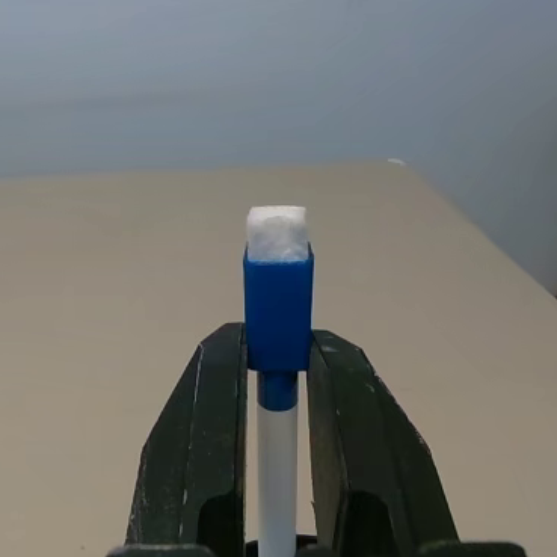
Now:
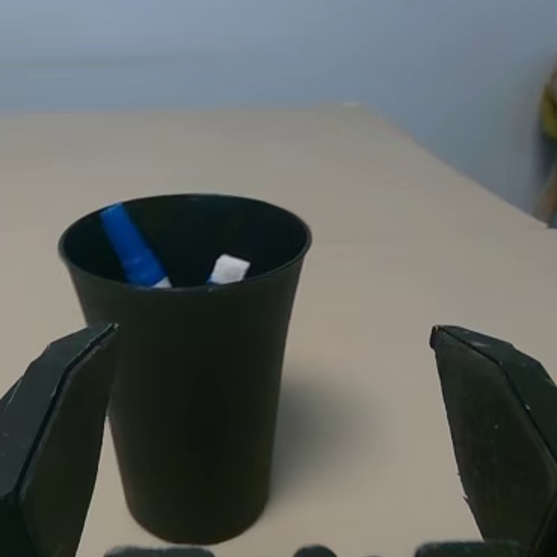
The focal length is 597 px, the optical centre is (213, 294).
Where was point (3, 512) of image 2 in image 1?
on the gripper
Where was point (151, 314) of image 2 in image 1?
out of view
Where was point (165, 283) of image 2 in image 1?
out of view
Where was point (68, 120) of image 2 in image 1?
[104, 186]
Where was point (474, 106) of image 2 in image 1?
[522, 139]
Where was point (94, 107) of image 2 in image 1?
[127, 149]
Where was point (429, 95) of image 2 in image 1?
[474, 130]
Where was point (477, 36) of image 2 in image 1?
[527, 69]
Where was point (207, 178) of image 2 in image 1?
hidden
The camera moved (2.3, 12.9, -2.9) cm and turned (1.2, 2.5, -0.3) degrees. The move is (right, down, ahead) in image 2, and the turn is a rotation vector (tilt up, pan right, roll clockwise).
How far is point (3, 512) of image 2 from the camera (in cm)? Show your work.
Same point in image 1: it moves with the camera, so can't triangulate
Depth by eye ≈ 7.6 cm
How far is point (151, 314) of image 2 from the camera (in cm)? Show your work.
Same point in image 1: out of view, so can't triangulate
Depth by eye ≈ 16.6 cm
